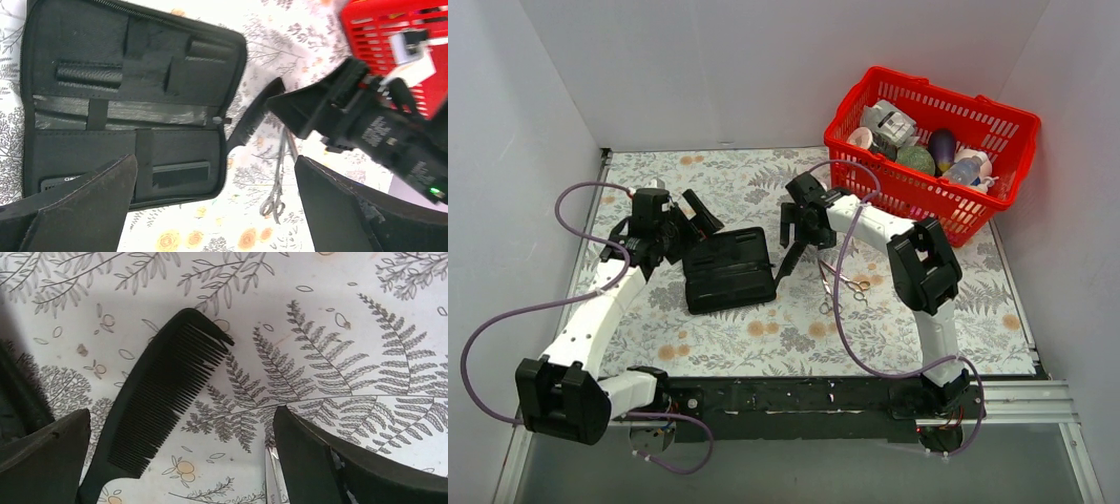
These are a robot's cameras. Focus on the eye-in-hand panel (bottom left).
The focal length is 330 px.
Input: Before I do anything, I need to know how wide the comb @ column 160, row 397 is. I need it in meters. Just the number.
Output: 0.037
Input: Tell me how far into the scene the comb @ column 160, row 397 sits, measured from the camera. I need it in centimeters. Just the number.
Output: 17.7
